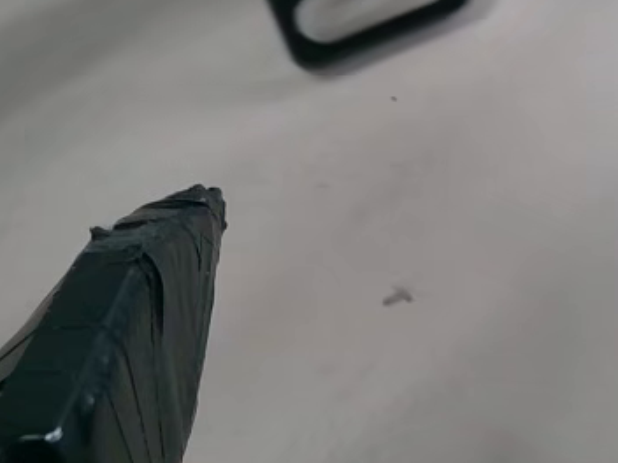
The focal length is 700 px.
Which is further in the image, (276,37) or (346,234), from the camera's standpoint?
(276,37)

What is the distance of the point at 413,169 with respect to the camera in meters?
0.223

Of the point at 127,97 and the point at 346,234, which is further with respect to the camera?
the point at 127,97

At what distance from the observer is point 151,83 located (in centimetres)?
27.3

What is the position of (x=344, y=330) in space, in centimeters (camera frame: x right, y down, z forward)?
(1.0, 2.6, 19.0)

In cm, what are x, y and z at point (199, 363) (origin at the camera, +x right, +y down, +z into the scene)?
(-1.4, 1.7, 9.5)

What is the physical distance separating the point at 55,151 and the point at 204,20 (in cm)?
8.2

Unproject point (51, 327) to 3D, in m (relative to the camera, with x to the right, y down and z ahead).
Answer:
(-0.023, 0.009, 0.065)

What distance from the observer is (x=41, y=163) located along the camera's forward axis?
0.855ft

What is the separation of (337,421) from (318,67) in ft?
0.451

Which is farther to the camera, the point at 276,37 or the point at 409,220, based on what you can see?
the point at 276,37

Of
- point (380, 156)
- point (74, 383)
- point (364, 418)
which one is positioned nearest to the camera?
point (74, 383)

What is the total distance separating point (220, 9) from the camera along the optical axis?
0.955ft

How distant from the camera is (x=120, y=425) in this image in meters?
0.066

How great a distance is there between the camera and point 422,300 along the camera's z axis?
19.0 centimetres

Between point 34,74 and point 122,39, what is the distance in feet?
0.131

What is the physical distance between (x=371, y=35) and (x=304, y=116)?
0.042 metres

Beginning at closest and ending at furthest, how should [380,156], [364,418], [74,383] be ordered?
[74,383]
[364,418]
[380,156]

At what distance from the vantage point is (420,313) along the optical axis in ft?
0.614

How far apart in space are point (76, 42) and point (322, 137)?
0.133m

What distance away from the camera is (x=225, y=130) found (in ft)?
0.821

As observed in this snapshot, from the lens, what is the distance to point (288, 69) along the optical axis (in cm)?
26.2

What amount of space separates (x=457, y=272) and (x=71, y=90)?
0.586 ft
